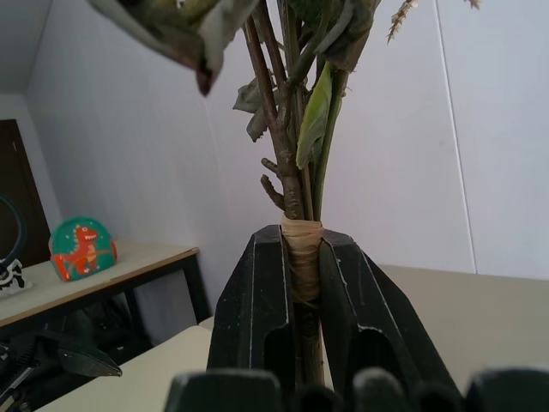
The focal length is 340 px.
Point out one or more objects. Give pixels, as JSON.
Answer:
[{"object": "tan band", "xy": [303, 249]}]

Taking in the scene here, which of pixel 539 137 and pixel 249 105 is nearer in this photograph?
pixel 249 105

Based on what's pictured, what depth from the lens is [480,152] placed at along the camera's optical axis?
53.2cm

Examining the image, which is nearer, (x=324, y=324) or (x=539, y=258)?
(x=324, y=324)

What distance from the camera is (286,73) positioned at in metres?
0.08

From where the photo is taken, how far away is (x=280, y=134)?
0.275 ft

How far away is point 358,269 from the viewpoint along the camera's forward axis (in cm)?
7.0

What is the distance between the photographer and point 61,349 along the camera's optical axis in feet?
0.86

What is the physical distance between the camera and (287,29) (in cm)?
8.2

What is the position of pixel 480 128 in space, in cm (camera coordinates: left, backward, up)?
(-32.9, -52.3, 12.1)

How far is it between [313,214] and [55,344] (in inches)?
10.67

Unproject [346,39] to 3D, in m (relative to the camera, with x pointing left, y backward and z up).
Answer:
(-0.017, -0.075, 0.037)

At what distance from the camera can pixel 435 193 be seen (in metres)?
0.60

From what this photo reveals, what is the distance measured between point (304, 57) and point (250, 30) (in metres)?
0.01

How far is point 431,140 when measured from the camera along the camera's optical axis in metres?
0.58

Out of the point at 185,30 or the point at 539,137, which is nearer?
the point at 185,30

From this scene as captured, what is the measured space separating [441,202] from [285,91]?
1.970 feet

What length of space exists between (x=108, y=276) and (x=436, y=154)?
1057 millimetres
